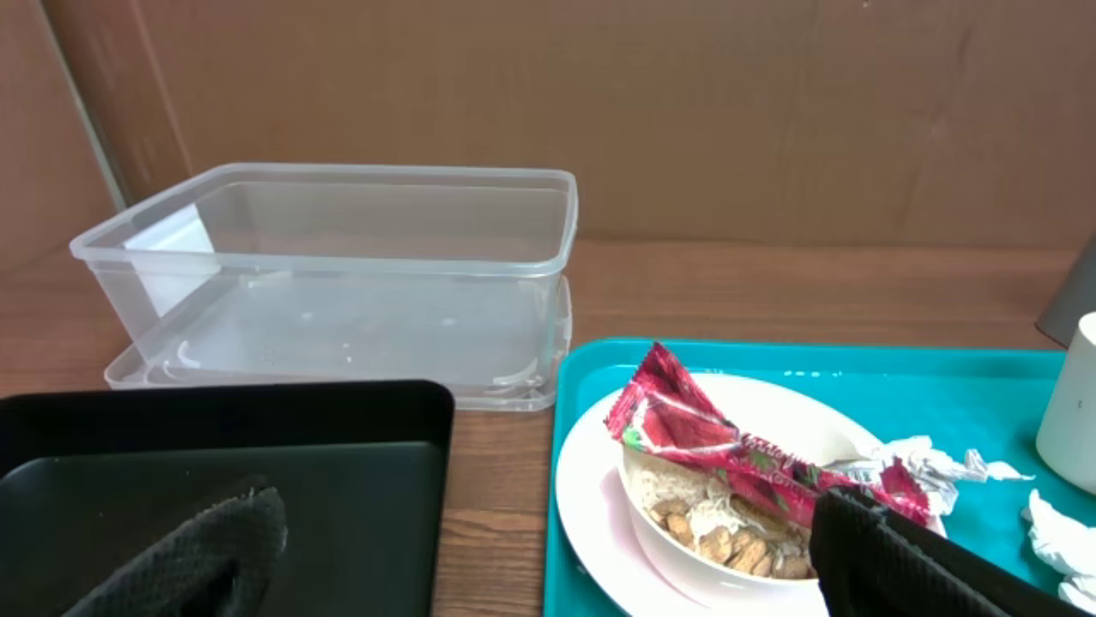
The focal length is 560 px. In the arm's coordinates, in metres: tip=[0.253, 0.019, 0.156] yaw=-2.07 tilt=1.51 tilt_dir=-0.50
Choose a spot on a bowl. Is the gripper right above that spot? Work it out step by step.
Bowl: pixel (774, 412)
Going straight down, the gripper lands: below the picture
Offset right in the picture: about 0.140 m
Offset up in the picture: about 0.197 m
Picture right, in the arm's axes = (cos(yaw), sin(yaw)) = (cos(-2.07), sin(-2.07)) = (-0.479, -0.878)
Picture up, in the arm's axes = (-sin(yaw), cos(yaw)) = (0.878, -0.479)
Move = offset right * picture right + offset up * picture up = 0.140 * (-0.479, -0.878) + 0.197 * (0.878, -0.479) = (0.106, -0.217) m
Goal = tip + move = (0.253, 0.019) + (0.106, -0.217) = (0.359, -0.198) m
Distance to move = sqrt(0.106^2 + (-0.217)^2) = 0.242 m
Lined up (within 0.02 m)? 0.242 >= 0.02, so no
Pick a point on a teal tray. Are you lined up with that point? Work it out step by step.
Teal tray: pixel (964, 396)
Going straight down, the gripper lands: below the picture
Offset right in the picture: about 0.289 m
Offset up in the picture: about 0.234 m
Picture right, in the arm's axes = (cos(yaw), sin(yaw)) = (cos(-2.07), sin(-2.07)) = (-0.479, -0.878)
Picture up, in the arm's axes = (-sin(yaw), cos(yaw)) = (0.878, -0.479)
Move = offset right * picture right + offset up * picture up = 0.289 * (-0.479, -0.878) + 0.234 * (0.878, -0.479) = (0.067, -0.366) m
Goal = tip + move = (0.253, 0.019) + (0.067, -0.366) = (0.320, -0.347) m
Distance to move = sqrt(0.067^2 + (-0.366)^2) = 0.372 m
Lined up (within 0.02 m)? 0.372 >= 0.02, so no
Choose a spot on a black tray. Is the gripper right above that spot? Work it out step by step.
Black tray: pixel (112, 455)
Going straight down, the gripper lands: below the picture
Offset right in the picture: about -0.260 m
Offset up in the picture: about 0.177 m
Picture right, in the arm's axes = (cos(yaw), sin(yaw)) = (cos(-2.07), sin(-2.07)) = (-0.479, -0.878)
Picture up, in the arm's axes = (-sin(yaw), cos(yaw)) = (0.878, -0.479)
Move = offset right * picture right + offset up * picture up = -0.260 * (-0.479, -0.878) + 0.177 * (0.878, -0.479) = (0.280, 0.143) m
Goal = tip + move = (0.253, 0.019) + (0.280, 0.143) = (0.533, 0.162) m
Distance to move = sqrt(0.280^2 + 0.143^2) = 0.314 m
Lined up (within 0.02 m)? 0.314 >= 0.02, so no
